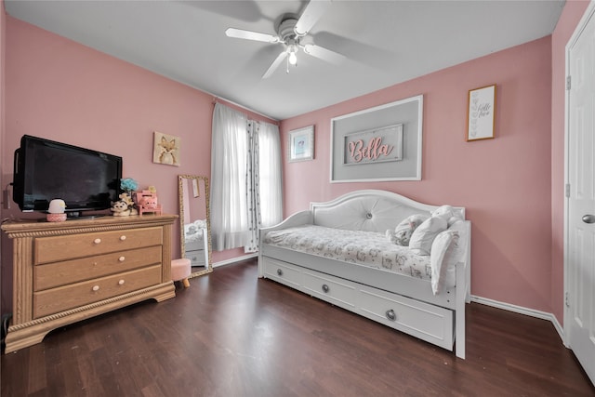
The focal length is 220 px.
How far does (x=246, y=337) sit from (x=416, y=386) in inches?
41.5

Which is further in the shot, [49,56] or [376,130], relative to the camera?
[376,130]

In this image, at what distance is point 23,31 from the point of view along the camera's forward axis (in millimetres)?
1740

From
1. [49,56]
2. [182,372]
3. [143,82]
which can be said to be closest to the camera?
[182,372]

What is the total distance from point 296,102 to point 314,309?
2677 millimetres

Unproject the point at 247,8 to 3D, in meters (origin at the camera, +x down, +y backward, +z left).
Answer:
(-1.37, -1.59, 0.36)

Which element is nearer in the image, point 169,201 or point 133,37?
point 133,37

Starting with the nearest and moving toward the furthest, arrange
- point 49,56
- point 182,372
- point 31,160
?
point 182,372 < point 31,160 < point 49,56

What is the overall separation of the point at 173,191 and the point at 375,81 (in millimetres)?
2740

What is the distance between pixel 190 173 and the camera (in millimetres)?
2822

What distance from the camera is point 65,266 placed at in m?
1.58

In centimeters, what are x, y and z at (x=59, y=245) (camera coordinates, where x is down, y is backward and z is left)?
(33, -155, 167)

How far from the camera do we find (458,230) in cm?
155

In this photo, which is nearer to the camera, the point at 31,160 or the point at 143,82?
the point at 31,160

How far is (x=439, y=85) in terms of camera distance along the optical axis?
7.77 ft

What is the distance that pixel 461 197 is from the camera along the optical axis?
223 cm

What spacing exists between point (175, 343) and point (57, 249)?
1057mm

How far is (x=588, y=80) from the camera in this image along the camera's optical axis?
125 cm

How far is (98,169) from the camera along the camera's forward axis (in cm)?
195

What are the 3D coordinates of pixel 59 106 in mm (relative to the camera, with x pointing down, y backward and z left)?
(-794, -1904, 2057)

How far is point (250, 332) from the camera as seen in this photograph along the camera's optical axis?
1.61 m

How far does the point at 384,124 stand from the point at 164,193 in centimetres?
279

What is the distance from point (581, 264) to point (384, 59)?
7.01ft
